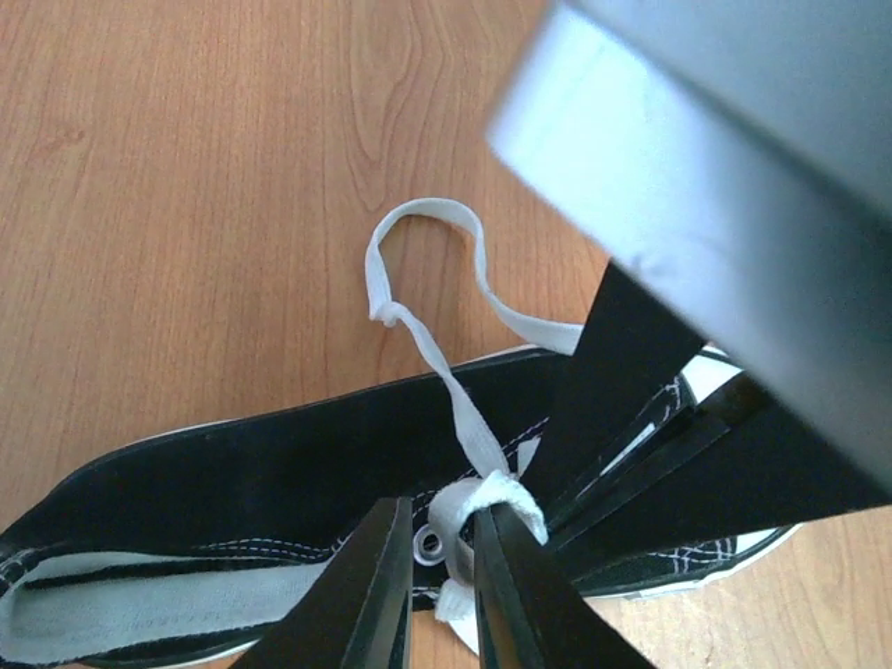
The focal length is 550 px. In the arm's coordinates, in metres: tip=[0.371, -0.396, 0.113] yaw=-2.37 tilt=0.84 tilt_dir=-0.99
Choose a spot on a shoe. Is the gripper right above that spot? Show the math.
Shoe: at (181, 542)
Going straight down, the gripper lands at: (444, 533)
Error right in the picture ≈ -0.056 m
Error up in the picture ≈ 0.000 m
Picture right, in the arm's axes = (cos(yaw), sin(yaw)) = (cos(-2.37), sin(-2.37)) = (-0.717, -0.697)
Picture up, in the arm's axes = (-sin(yaw), cos(yaw)) = (0.697, -0.717)
Move = error right · picture right + error up · picture up = -0.056 · (-0.717, -0.697) + 0.000 · (0.697, -0.717) = (0.040, 0.039) m
Goal = tip + move = (0.371, -0.396) + (0.040, 0.039) = (0.411, -0.357) m
Distance to move = √(0.040² + 0.039²) = 0.056 m
Lined up (within 0.02 m)? 0.056 ≥ 0.02, so no
